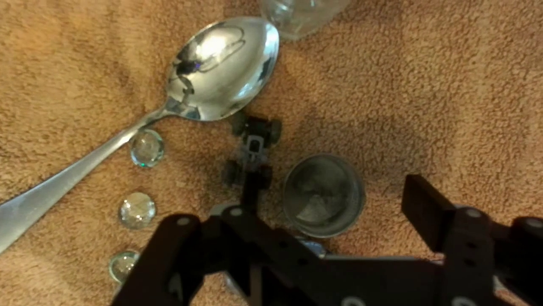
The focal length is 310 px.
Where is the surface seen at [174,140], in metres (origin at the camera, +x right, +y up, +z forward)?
(-0.052, 0.007, 0.161)

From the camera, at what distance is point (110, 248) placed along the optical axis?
0.159 m

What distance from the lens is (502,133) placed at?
0.185m

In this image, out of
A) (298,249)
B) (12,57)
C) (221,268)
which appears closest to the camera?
(298,249)

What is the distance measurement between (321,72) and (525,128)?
0.128 meters

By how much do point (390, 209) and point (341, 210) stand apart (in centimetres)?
2.9

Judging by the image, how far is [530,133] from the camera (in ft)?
0.613

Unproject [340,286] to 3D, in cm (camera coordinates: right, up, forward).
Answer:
(1.6, -3.1, 7.4)

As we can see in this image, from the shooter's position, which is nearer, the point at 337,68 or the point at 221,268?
the point at 221,268

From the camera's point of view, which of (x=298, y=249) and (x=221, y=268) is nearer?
(x=298, y=249)

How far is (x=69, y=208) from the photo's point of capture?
15.7cm

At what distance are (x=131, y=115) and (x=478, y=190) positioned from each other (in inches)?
7.86

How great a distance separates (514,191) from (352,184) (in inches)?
3.92

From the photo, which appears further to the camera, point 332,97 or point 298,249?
point 332,97

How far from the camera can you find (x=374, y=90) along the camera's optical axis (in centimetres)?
17.5

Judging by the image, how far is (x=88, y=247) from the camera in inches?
6.20

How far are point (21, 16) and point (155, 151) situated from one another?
93mm

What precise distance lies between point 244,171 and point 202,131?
0.102 feet

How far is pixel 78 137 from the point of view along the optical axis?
0.514ft

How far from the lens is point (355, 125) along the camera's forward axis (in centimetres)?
17.3

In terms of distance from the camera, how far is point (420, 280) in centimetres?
8.7

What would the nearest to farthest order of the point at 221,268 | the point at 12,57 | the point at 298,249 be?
the point at 298,249 < the point at 221,268 < the point at 12,57

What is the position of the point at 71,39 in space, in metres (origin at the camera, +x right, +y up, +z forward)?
(-0.102, 0.058, 0.156)
